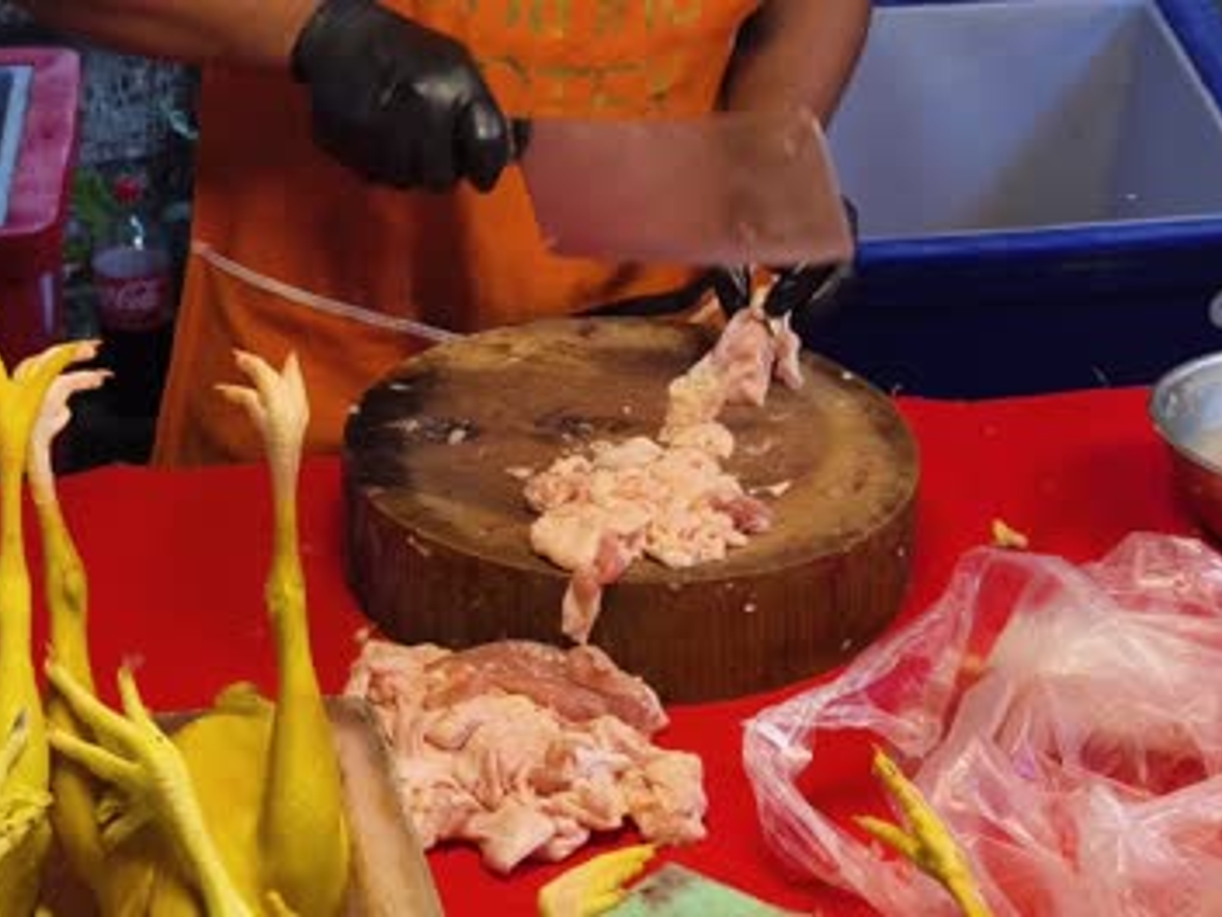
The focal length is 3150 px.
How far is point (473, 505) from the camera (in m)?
2.000
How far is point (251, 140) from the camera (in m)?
2.340
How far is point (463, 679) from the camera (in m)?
1.911
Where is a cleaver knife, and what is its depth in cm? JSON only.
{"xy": [689, 189], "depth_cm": 209.9}
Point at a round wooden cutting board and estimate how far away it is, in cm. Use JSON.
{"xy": [650, 613], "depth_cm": 192.7}
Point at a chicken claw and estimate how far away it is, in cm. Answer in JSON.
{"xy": [5, 390], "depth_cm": 159.0}
